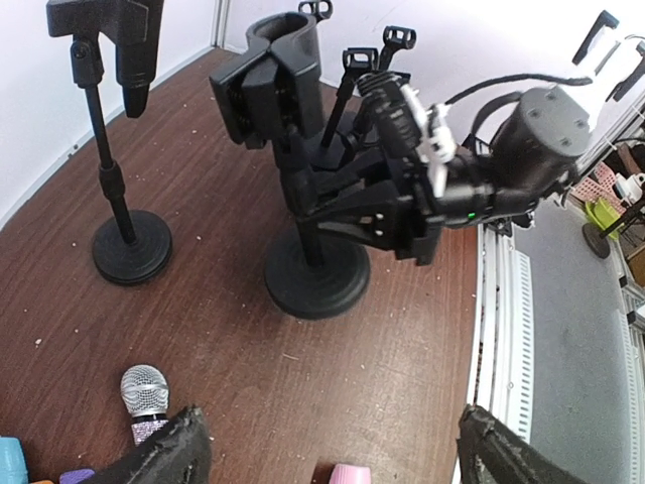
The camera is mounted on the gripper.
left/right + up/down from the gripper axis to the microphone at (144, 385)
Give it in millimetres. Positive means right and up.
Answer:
-179, -139
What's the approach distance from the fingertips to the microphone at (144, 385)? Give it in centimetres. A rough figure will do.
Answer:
13
